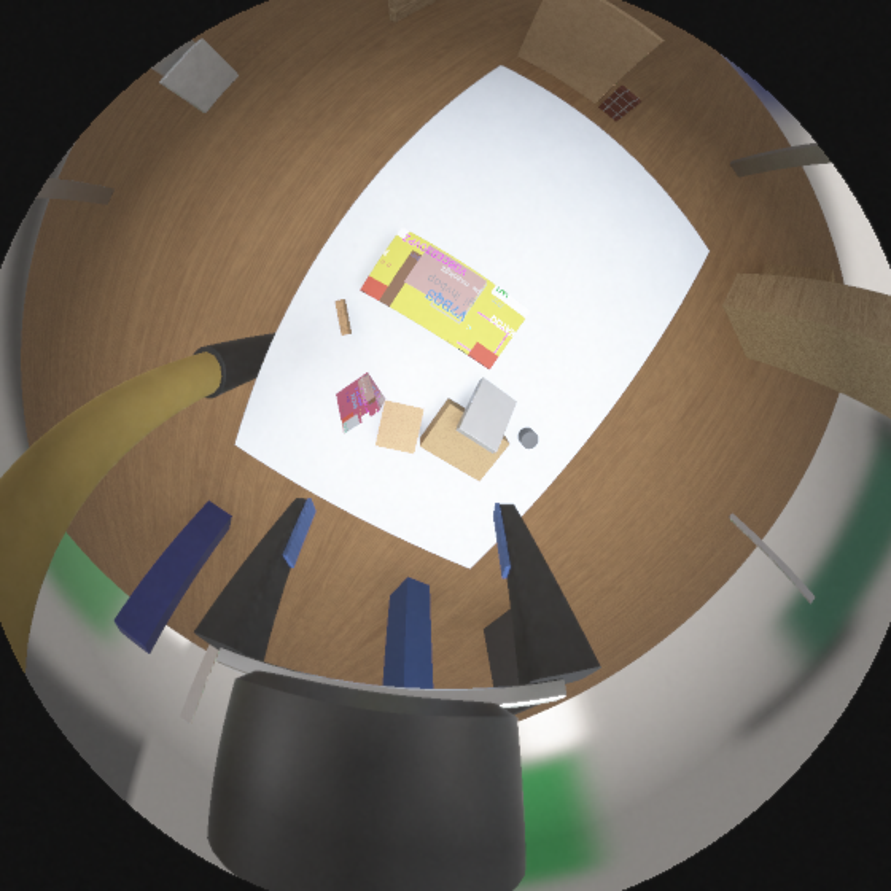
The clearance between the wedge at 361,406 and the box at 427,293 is 9.8 cm.
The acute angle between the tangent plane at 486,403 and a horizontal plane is 37 degrees.
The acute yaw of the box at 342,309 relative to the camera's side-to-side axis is 82 degrees.
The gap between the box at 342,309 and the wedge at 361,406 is 6.1 cm.
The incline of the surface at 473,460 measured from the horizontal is 0 degrees.
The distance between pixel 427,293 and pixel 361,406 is 17.2 cm.
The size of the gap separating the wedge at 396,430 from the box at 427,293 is 10.2 cm.
